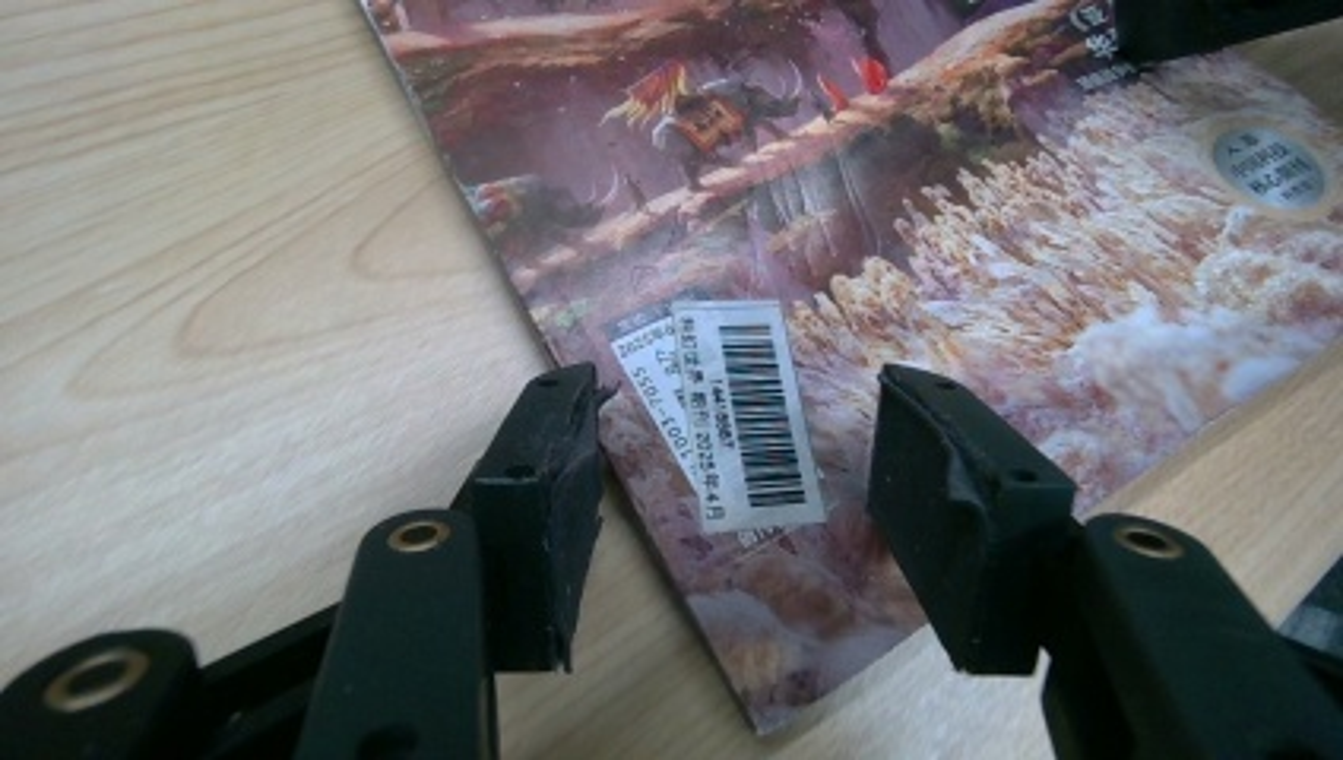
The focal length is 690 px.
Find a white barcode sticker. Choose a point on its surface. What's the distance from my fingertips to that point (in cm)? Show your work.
Where the fingertips would meet: pixel (730, 426), depth ≈ 11.4 cm
White barcode sticker: pixel (749, 416), depth ≈ 9.9 cm
Ahead = object depth - fingertip depth = 9.9 - 11.4 = -1.5 cm
Right of the fingertips ≈ 0.1 cm
Down from the fingertips ≈ -0.2 cm
Straight-line distance = sqrt(ahead^2 + right^2 + down^2) = sqrt((-1.5)^2 + 0.1^2 + (-0.2)^2) = 1.5 cm
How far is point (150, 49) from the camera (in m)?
0.134
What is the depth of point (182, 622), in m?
0.094
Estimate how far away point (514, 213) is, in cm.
12.5
